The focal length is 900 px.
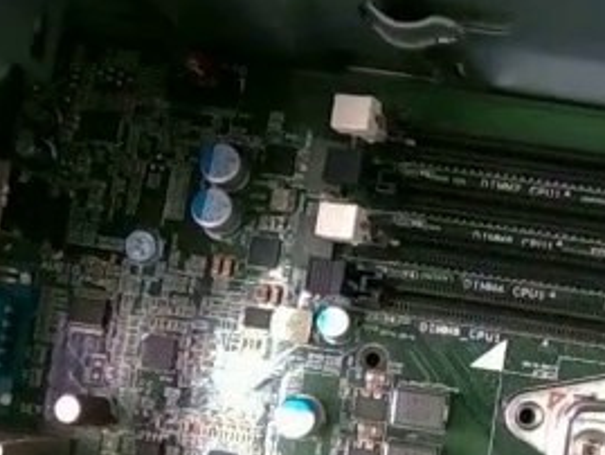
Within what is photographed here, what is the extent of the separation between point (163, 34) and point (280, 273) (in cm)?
5.2

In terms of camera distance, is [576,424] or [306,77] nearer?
[576,424]

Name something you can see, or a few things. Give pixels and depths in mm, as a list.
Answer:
- circuit board [250,354]: 181 mm

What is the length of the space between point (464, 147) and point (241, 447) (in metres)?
0.074

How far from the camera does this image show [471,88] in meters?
0.183

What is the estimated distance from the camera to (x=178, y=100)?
19.4 centimetres

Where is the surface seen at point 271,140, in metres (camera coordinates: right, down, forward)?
(-0.006, -0.017, 0.188)

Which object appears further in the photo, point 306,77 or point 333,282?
point 306,77

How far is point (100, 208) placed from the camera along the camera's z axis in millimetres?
192

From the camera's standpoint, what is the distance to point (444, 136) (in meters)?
0.179

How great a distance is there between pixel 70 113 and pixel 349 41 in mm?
61

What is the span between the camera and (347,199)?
0.175 m

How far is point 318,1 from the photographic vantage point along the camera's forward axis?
6.40 inches

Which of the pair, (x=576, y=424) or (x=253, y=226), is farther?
(x=253, y=226)

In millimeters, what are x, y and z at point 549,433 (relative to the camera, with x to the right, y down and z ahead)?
(48, 39, 165)

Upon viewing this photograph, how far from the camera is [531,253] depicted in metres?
0.173

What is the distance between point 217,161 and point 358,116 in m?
0.030

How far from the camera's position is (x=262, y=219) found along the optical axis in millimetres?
186
